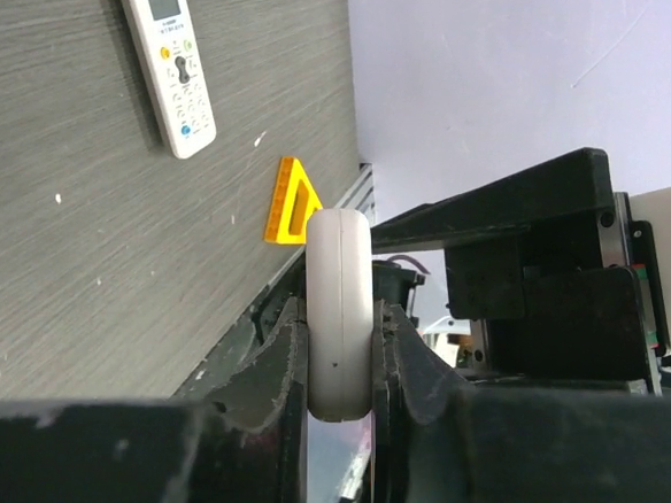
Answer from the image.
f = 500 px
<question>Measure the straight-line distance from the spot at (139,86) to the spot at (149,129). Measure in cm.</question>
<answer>2.9 cm.</answer>
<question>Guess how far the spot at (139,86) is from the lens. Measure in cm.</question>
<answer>34.2 cm.</answer>
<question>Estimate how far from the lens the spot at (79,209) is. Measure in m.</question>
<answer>0.310 m.</answer>
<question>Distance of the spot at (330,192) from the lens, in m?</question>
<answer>0.684 m.</answer>
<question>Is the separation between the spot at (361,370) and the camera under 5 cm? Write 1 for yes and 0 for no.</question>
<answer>0</answer>
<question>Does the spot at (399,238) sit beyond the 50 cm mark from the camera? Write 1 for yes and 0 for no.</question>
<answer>0</answer>
